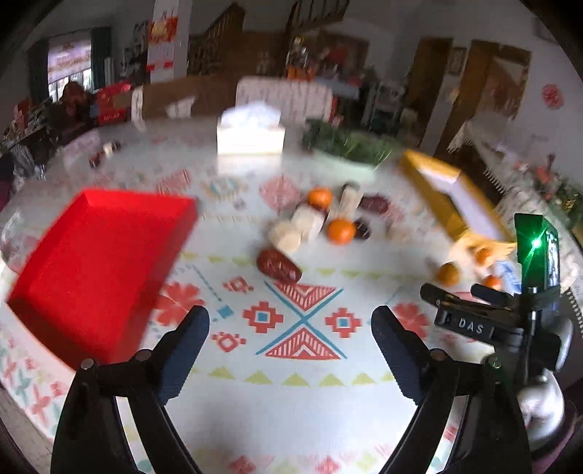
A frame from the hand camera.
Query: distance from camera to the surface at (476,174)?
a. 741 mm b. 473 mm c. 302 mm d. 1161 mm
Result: d
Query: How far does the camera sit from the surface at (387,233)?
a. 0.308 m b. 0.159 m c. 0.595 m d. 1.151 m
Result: a
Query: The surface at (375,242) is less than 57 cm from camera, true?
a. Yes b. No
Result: a
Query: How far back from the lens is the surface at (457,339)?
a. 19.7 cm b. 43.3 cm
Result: a
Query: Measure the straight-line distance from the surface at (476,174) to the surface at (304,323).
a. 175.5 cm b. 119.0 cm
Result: a
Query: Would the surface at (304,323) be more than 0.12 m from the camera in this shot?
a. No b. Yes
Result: b
